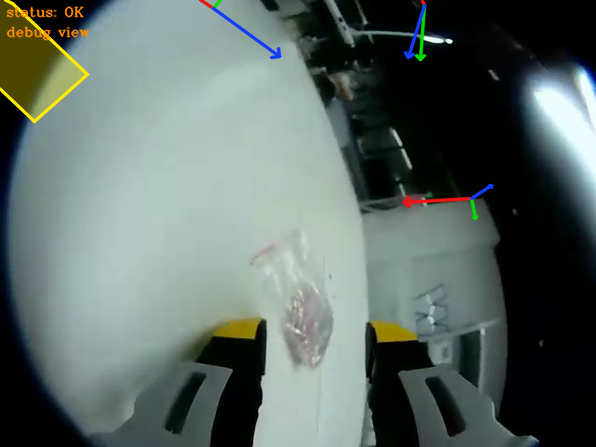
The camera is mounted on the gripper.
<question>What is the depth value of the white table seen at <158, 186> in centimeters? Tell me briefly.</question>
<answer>6.8 centimeters or so.</answer>
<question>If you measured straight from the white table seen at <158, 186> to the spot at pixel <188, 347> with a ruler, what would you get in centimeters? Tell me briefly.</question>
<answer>~7.6 centimeters</answer>
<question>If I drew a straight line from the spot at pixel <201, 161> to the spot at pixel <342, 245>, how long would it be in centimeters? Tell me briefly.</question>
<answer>Close to 35.3 centimeters.</answer>
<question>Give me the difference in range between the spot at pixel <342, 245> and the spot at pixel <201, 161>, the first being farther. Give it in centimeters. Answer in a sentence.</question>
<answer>The spot at pixel <342, 245> sits 32.1 centimeters further back.</answer>
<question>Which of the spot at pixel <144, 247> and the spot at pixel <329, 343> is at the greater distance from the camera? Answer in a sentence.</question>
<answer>The farther one is the spot at pixel <329, 343>.</answer>
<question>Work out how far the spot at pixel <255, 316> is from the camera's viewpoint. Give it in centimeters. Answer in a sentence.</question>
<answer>Its depth is about 12.1 centimeters.</answer>
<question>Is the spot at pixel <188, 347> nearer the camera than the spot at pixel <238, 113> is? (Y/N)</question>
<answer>Y</answer>
